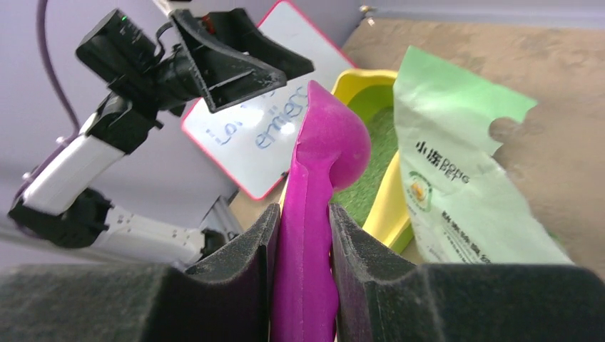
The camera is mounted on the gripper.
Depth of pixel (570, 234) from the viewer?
around 39.6 centimetres

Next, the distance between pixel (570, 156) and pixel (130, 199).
around 97.0 centimetres

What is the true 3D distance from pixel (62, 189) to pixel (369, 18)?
around 85.3 centimetres

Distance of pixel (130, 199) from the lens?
around 85.8 centimetres

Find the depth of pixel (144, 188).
around 86.7 centimetres

